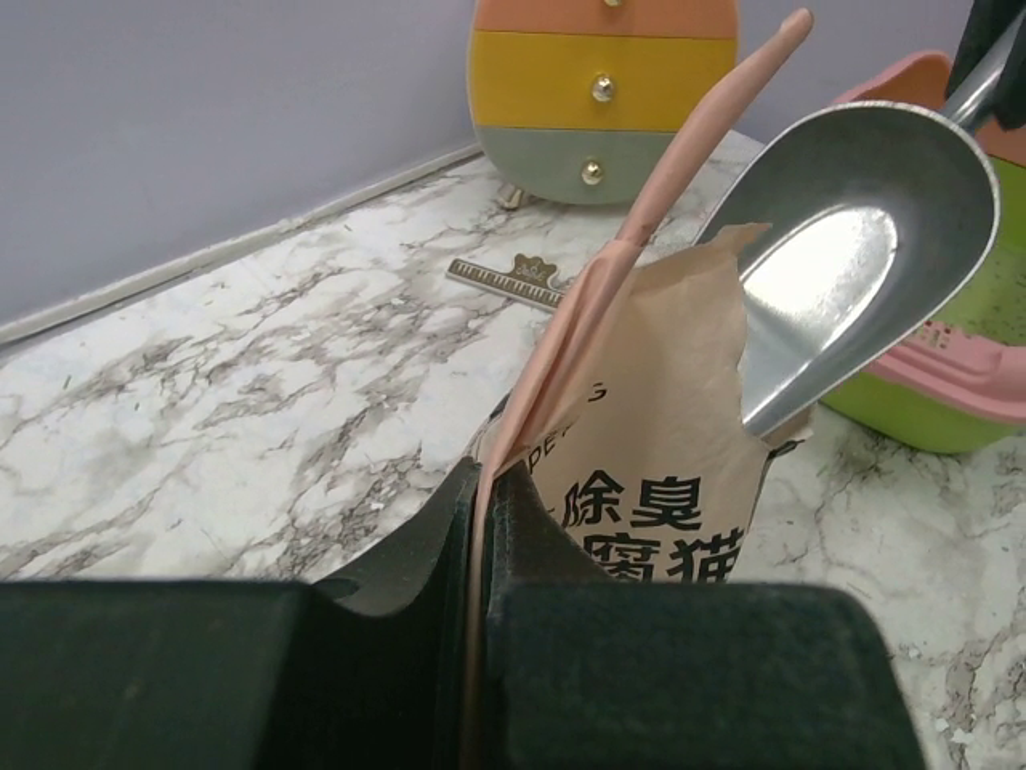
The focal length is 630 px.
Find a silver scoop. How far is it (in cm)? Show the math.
Location: (877, 199)
Endpoints: (812, 116), (944, 302)
Size in pixels = √((944 - 812)² + (302 - 116)²) = 228 px
Real size ≈ 7.7 cm
Depth = focal length × real size / size in pixels = 630 × 7.7 / 228 = 21.3 cm
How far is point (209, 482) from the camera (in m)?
0.420
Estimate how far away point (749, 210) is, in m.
0.229
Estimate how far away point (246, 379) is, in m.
0.482
